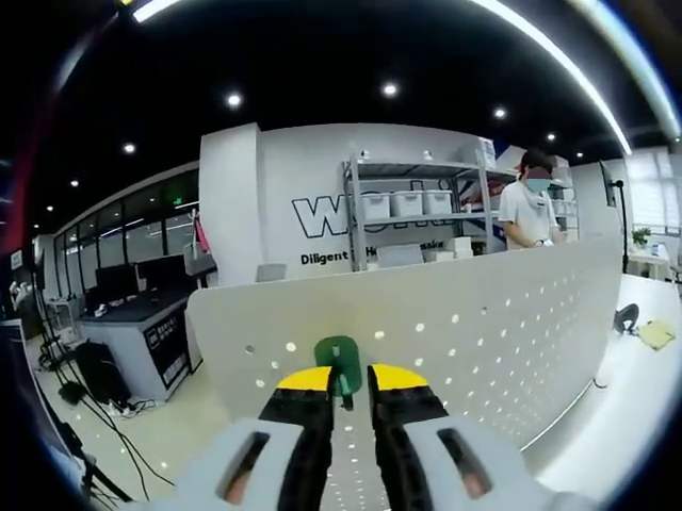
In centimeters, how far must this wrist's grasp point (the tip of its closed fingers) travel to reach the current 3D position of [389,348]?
2.8

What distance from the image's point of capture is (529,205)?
3.731 feet

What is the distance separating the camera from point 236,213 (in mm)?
2121

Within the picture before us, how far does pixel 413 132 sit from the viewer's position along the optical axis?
8.550ft

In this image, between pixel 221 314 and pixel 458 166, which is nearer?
pixel 221 314

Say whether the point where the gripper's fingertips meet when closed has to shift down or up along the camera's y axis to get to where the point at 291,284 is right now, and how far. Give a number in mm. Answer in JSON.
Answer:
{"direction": "up", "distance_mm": 38}

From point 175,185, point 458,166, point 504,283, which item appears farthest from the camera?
point 175,185

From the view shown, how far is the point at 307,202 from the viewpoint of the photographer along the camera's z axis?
248.7 cm

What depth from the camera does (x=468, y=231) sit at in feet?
8.93

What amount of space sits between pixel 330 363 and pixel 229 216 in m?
2.40

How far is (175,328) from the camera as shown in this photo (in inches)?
61.66

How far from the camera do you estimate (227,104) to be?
6.204ft

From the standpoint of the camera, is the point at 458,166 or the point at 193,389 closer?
the point at 193,389

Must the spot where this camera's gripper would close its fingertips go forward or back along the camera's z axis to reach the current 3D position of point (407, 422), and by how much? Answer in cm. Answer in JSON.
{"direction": "back", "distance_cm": 6.9}

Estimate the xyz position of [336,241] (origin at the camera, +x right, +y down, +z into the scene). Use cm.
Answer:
(-12.4, -22.3, 257.4)

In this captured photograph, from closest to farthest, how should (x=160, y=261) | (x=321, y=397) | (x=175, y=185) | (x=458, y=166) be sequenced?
(x=321, y=397), (x=458, y=166), (x=160, y=261), (x=175, y=185)

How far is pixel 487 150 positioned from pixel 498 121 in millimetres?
1097

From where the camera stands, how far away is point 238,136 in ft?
6.69

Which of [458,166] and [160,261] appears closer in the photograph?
[458,166]

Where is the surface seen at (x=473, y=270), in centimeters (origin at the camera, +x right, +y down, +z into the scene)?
(8.2, 0.7, 12.9)

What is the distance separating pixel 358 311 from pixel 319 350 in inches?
1.27

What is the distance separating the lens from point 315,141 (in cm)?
245.3

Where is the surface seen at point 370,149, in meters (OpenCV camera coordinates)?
(0.289, -1.380, 2.549)

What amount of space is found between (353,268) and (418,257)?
801 mm

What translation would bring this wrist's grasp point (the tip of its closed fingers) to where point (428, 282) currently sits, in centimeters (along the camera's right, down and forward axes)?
(5.0, -3.8, 0.1)

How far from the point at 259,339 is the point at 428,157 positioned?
93.93 inches

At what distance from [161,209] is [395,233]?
3.46 metres
